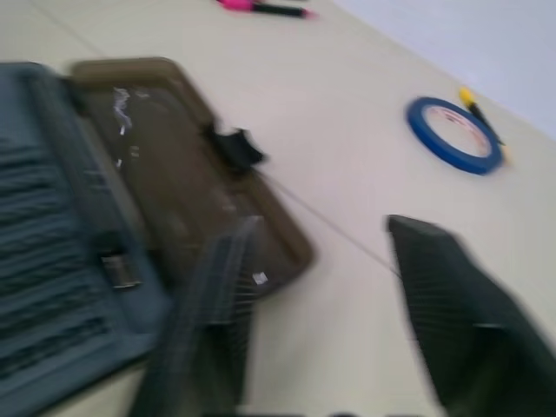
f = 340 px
Please estimate how far the spot at pixel column 115, row 117 lies from the spot at pixel column 69, row 62. Answer in cm. Return JSON.

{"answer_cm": 7.9}

Please estimate how far the spot at pixel column 307, row 343 lies from the spot at pixel column 121, row 230. Answer in cm. Return JSON.

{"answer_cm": 11.2}

Please estimate how far the spot at pixel column 137, row 327 lies from the spot at pixel column 124, row 275. Answer in cm. Return JSON.

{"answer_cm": 2.5}

